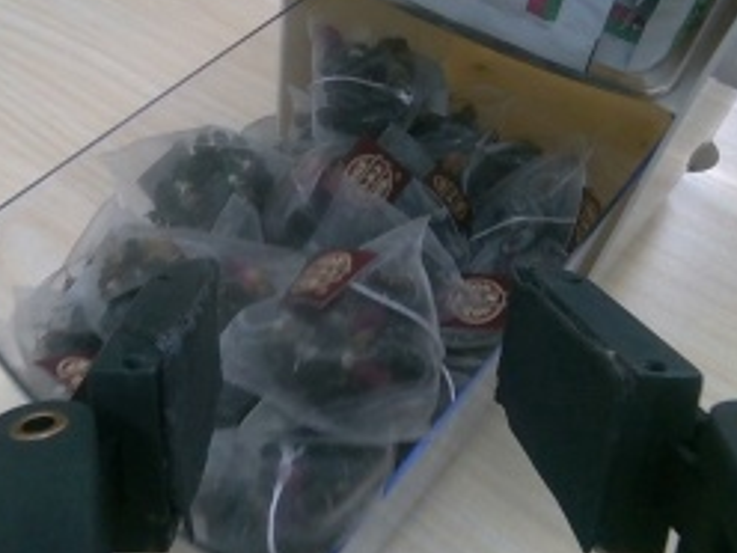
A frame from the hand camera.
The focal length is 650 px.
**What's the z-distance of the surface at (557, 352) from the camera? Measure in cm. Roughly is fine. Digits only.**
9

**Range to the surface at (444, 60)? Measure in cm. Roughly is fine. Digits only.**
20

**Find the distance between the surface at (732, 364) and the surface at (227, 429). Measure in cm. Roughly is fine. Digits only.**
19

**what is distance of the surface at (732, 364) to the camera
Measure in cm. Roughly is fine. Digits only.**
25

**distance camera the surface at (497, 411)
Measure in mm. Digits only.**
217

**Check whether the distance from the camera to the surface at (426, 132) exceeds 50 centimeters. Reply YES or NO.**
NO

